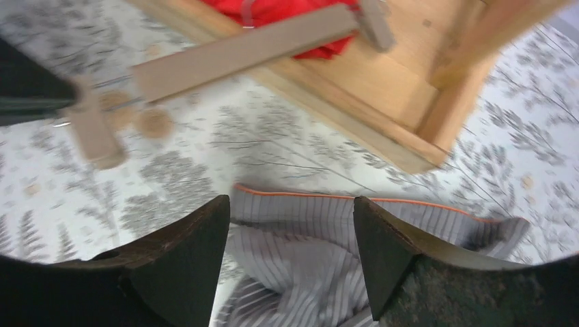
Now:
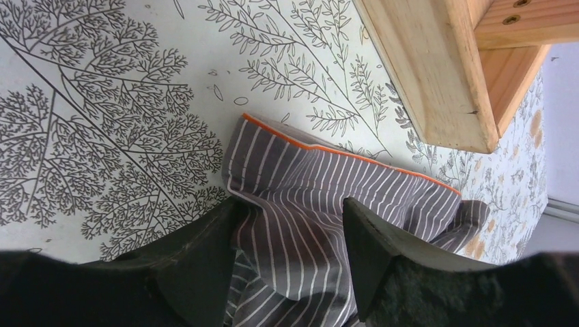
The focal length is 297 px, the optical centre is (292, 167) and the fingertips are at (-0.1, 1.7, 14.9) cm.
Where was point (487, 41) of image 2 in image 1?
[440, 82]
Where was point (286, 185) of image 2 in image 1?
[269, 220]
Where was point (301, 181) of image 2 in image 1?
[280, 217]
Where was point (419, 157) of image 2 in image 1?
[412, 187]
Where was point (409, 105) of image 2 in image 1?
[372, 151]
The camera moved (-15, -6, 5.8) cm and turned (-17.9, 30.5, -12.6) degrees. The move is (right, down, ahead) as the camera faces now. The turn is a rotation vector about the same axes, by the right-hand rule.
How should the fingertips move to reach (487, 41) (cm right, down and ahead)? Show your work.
Same point in image 1: (440, 82)
Lens distortion: small
Without the rotation = (440, 82) rotated by (17.9, -30.5, 12.6) degrees = (303, 5)
Disparity in x = 303 - 487 = -184 px
Pixels from centre = 303 - 292 = 11 px
Depth = (focal length * move right - pixels from centre * move ahead) / disparity = (297 * (-15) - 11 * 5.8) / (-184) = (-4455 - 63.8) / (-184) = -4518.8 / (-184) = 24.6 cm
Right of the camera: about 16.4 cm
Down from the camera: about -10.6 cm
From the fingertips = (right, down, depth) - fingertips = (16.4, -10.6, 24.6) - (-0.1, 1.7, 14.9) = (16.5, -12.3, 9.7) cm
Between the fingers? no
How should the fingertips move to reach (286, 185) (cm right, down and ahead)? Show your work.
Same point in image 1: (269, 220)
Lens distortion: small
Without the rotation = (269, 220) rotated by (17.9, -30.5, 12.6) degrees = (82, 98)
Disparity in x = 82 - 286 = -204 px
Pixels from centre = 82 - 292 = -210 px
Depth = (focal length * move right - pixels from centre * move ahead) / disparity = (297 * (-15) - (-210) * 5.8) / (-204) = (-4455 - (-1218)) / (-204) = -3237 / (-204) = 15.9 cm
Right of the camera = (x - centre x) * depth / focal length = (286 - 292) * 15.9 / 297 = -0.3 cm
Down from the camera = (y - centre y) * depth / focal length = (185 - 167) * 15.9 / 297 = 1.0 cm
From the fingertips = (right, down, depth) - fingertips = (-0.3, 1.0, 15.9) - (-0.1, 1.7, 14.9) = (-0.2, -0.7, 1.0) cm
Between the fingers? maybe
